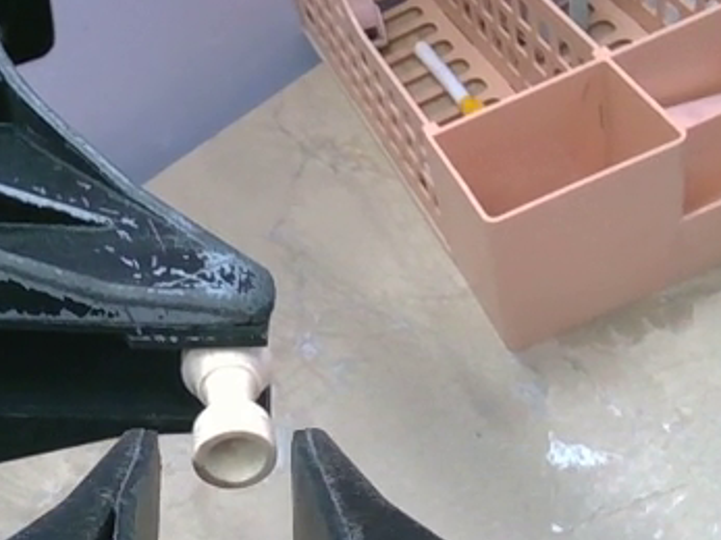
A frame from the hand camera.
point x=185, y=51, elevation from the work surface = 39 millimetres
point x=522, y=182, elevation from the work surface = 45 millimetres
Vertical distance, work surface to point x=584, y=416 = 0 millimetres
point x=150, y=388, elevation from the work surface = 229 millimetres
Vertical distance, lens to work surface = 355 millimetres
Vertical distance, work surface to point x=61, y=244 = 253 millimetres
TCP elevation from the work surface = 235 millimetres
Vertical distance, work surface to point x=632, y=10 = 17 millimetres
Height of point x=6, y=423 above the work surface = 232 millimetres
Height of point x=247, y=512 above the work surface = 0 millimetres
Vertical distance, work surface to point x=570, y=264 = 44 millimetres
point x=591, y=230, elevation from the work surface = 61 millimetres
